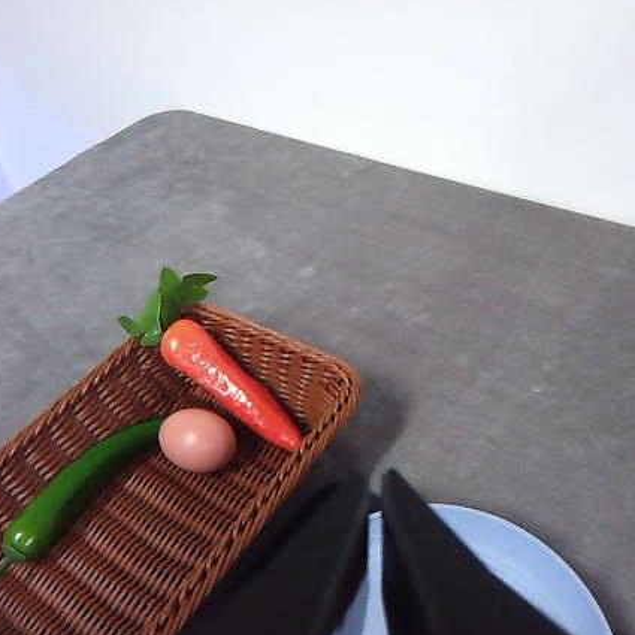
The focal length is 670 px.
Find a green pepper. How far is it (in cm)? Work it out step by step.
Position in the image: (42, 523)
Edges: (55, 476), (86, 506)
Apparent span = √((86 − 55)² + (506 − 476)²) = 43 px
Actual span ≈ 2.9 cm
Distance from the camera = focal length × actual span / apparent span = 670 × 2.9 / 43 = 45.2 cm
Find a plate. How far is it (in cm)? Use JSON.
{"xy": [501, 546], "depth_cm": 41.3}
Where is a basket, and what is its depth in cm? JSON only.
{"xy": [99, 607], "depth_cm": 42.1}
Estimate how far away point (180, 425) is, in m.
0.473
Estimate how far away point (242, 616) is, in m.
0.074
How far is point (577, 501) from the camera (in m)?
0.455
